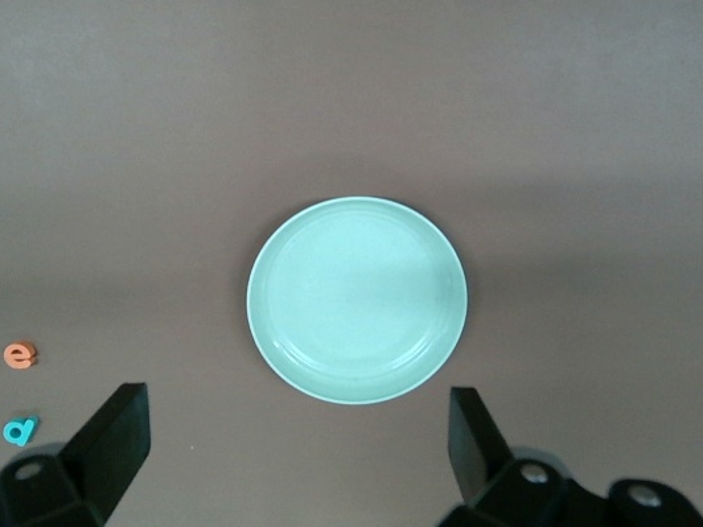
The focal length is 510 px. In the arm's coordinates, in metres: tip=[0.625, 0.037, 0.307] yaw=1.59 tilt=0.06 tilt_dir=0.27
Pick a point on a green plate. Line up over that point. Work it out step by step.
Green plate: at (357, 299)
Going straight down, the gripper lands at: (317, 222)
Error right in the picture ≈ 0.036 m
Error up in the picture ≈ -0.076 m
Picture right, in the arm's axes = (cos(yaw), sin(yaw)) = (cos(1.59), sin(1.59)) = (-0.019, 1.000)
Picture up, in the arm's axes = (-sin(yaw), cos(yaw)) = (-1.000, -0.019)
Move = error right × picture right + error up × picture up = 0.036 × (-0.019, 1.000) + (-0.076) × (-1.000, -0.019) = (0.075, 0.037) m
New position = tip + move = (0.625, 0.037) + (0.075, 0.037) = (0.700, 0.074) m
Distance to move = √(0.075² + 0.037²) = 0.084 m
Already lined up (within 0.02 m)? 0.084 ≥ 0.02, so no
